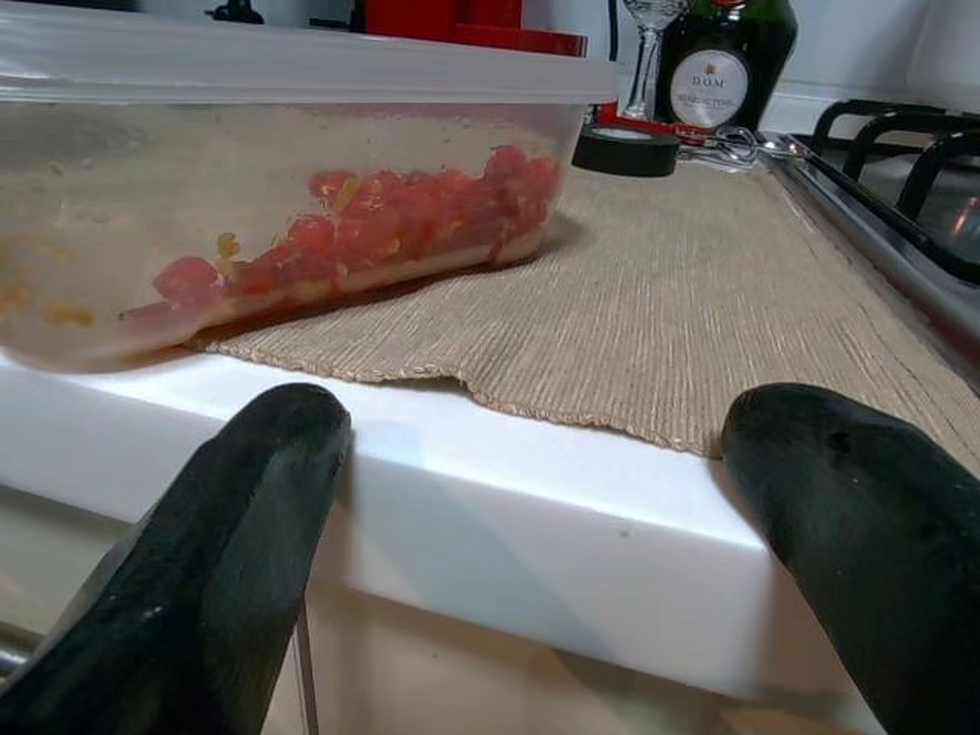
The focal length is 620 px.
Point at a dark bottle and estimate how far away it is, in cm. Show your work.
Pixel: (726, 52)
Edges: (661, 61), (782, 65)
Apparent size = √((782 - 661)² + (65 - 61)²) = 121 px
Physical size ≈ 9.0 cm
Distance = focal length × physical size / apparent size = 620 × 9.0 / 121 = 46.1 cm
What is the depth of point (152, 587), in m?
0.06
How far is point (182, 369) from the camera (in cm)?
12.5
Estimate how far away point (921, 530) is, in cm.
6.2
